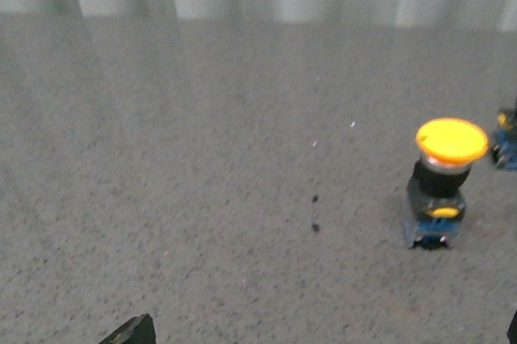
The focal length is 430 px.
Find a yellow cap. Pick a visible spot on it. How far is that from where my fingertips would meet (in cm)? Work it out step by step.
Where the fingertips would meet: pixel (323, 324), depth ≈ 10.2 cm
Yellow cap: pixel (451, 141), depth ≈ 23.4 cm
Forward = object depth - fingertip depth = 23.4 - 10.2 = 13.2 cm
Right of the fingertips ≈ 8.2 cm
Down from the fingertips ≈ -7.2 cm
Total distance = √(forward² + right² + down²) = √(13.2² + 8.2² + (-7.2)²) = 17.1 cm
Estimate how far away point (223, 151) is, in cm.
36.6
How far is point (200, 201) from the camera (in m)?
0.32
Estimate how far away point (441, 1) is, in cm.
57.9
